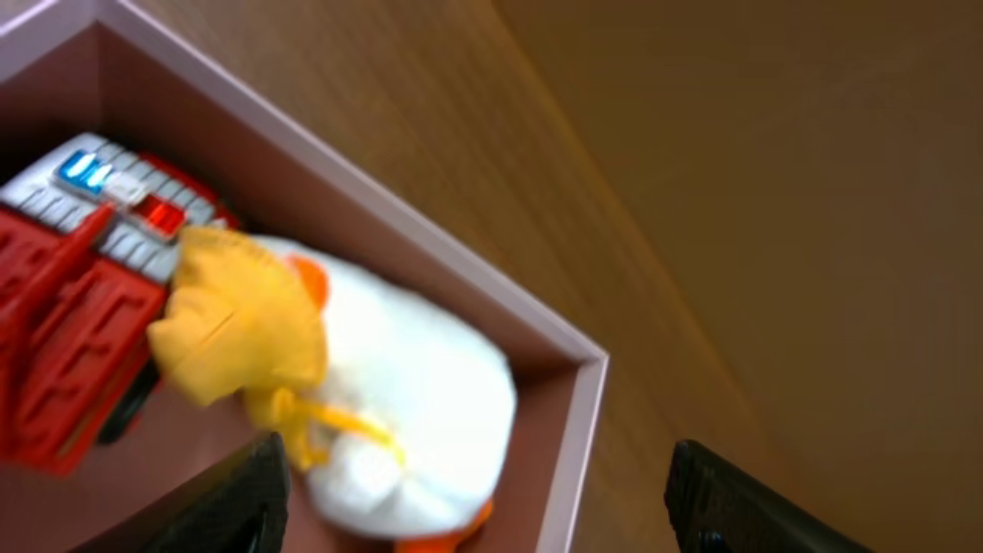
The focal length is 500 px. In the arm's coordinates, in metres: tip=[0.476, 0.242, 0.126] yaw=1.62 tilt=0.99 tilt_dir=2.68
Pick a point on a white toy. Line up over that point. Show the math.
White toy: pixel (390, 421)
Going straight down, the gripper lands at: (348, 462)
Offset right in the image ≈ 0.012 m
Offset up in the image ≈ 0.012 m
Image right, in the arm's axes = (cos(yaw), sin(yaw)) = (cos(1.62), sin(1.62)) = (-0.049, 0.999)
Image up, in the arm's axes = (-sin(yaw), cos(yaw)) = (-0.999, -0.049)
Move = offset right · image right + offset up · image up = 0.012 · (-0.049, 0.999) + 0.012 · (-0.999, -0.049) = (-0.013, 0.011) m
New position = tip + move = (0.476, 0.242) + (-0.013, 0.011) = (0.463, 0.253) m
Length of the move = √((-0.013)² + 0.011²) = 0.017 m
Lined up before moving (within 0.02 m)? 0.017 < 0.02, so yes
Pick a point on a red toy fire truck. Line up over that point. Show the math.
Red toy fire truck: pixel (100, 205)
Going straight down, the gripper lands at: (348, 462)
Offset right in the image ≈ -0.073 m
Offset up in the image ≈ 0.059 m
Image right, in the arm's axes = (cos(yaw), sin(yaw)) = (cos(1.62), sin(1.62)) = (-0.049, 0.999)
Image up, in the arm's axes = (-sin(yaw), cos(yaw)) = (-0.999, -0.049)
Move = offset right · image right + offset up · image up = -0.073 · (-0.049, 0.999) + 0.059 · (-0.999, -0.049) = (-0.055, -0.076) m
New position = tip + move = (0.476, 0.242) + (-0.055, -0.076) = (0.421, 0.166) m
Length of the move = √((-0.055)² + (-0.076)²) = 0.094 m
Lined up before moving (within 0.02 m)? 0.094 ≥ 0.02, so no
